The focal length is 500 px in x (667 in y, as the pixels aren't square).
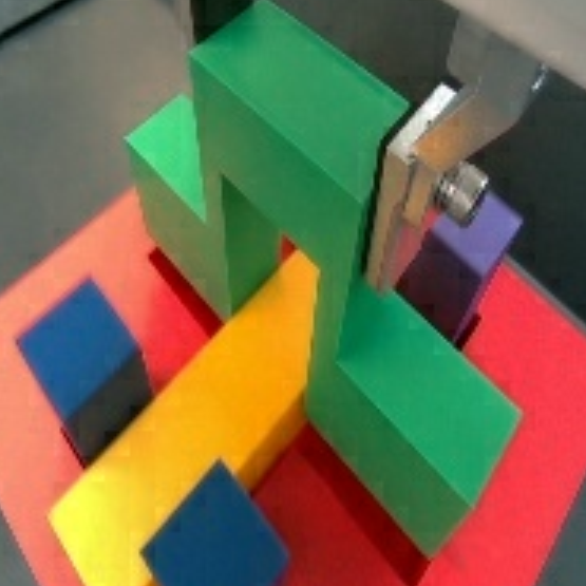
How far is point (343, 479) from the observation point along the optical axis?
0.213 metres

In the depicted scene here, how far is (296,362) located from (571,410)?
0.429 ft

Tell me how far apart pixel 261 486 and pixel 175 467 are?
0.045 m

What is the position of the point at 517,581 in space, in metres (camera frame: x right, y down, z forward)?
(0.087, 0.084, 0.195)

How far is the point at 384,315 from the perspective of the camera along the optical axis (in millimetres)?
172

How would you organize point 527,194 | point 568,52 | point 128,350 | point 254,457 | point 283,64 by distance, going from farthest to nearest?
point 527,194
point 254,457
point 128,350
point 283,64
point 568,52

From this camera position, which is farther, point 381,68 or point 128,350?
point 381,68

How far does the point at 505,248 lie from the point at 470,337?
5.6 cm

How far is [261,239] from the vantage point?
0.200 metres

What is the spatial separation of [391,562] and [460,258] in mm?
107

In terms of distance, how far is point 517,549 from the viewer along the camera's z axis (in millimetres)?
200

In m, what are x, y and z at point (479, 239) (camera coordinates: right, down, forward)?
(0.072, -0.016, 0.193)

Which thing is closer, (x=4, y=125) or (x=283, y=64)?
(x=283, y=64)

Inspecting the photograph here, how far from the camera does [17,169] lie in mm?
331

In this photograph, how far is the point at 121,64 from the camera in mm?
385

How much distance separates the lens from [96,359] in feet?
0.523

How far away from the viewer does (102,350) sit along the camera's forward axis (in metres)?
0.161

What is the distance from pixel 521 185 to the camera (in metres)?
0.309

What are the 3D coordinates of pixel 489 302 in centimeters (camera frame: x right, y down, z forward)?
(9.8, 0.4, 25.0)

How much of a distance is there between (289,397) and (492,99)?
11.9cm

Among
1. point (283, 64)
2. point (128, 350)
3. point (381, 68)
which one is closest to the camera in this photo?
point (283, 64)

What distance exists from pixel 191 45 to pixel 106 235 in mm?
126

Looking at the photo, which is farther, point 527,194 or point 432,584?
point 527,194
